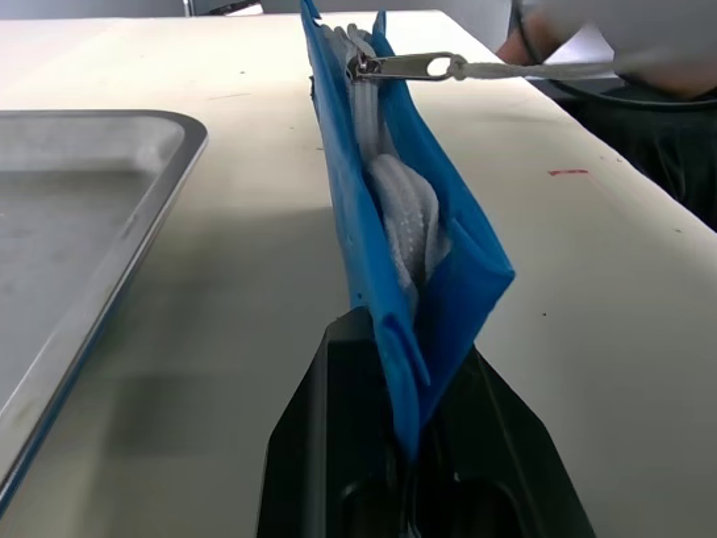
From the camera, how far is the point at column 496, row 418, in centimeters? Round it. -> 6 cm
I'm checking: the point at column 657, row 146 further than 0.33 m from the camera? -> yes
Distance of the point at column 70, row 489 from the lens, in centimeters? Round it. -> 12 cm
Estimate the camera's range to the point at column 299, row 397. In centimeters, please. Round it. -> 7 cm
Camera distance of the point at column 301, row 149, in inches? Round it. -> 11 in
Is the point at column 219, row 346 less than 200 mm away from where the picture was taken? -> yes
